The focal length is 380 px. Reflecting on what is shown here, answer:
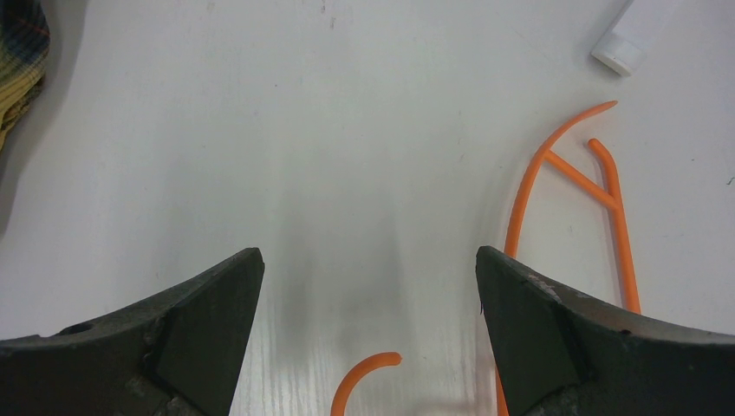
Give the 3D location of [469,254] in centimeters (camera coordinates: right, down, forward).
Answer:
(5.9, 2.8, 23.1)

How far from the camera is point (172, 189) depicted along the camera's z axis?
0.232 m

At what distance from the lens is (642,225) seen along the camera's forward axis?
0.242 metres

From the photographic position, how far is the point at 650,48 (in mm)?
257

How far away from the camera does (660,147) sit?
10.17 inches

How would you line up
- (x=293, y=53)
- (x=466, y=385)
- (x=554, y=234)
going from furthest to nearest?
(x=293, y=53) > (x=554, y=234) > (x=466, y=385)

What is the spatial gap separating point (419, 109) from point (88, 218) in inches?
8.64

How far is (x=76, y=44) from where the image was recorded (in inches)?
10.10

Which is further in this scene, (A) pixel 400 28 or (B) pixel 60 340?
(A) pixel 400 28

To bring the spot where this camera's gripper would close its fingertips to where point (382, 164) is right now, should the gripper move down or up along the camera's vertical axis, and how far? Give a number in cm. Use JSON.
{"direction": "up", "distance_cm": 4.8}

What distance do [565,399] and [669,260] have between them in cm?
21.3

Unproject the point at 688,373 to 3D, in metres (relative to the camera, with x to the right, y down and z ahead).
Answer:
(0.044, 0.023, 0.052)

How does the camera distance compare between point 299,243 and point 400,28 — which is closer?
point 299,243

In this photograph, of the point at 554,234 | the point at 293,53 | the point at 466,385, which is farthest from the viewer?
the point at 293,53

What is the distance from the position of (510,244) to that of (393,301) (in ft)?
0.254

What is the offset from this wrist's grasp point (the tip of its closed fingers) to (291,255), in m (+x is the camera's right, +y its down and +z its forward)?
(-0.047, 0.009, 0.076)

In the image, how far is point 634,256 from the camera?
0.774 feet

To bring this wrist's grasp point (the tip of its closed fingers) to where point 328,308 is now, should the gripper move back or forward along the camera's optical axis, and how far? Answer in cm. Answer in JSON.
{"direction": "forward", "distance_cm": 6.9}

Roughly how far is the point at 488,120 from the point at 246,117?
0.163 meters

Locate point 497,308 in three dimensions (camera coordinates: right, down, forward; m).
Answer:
(0.042, 0.033, 0.125)

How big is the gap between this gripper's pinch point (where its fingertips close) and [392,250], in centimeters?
8.2

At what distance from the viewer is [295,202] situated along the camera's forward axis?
234 millimetres

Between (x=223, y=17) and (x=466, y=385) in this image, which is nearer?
(x=466, y=385)

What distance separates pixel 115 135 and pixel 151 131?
0.022 m

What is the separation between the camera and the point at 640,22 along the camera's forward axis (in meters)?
0.266

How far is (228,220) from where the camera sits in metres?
0.229
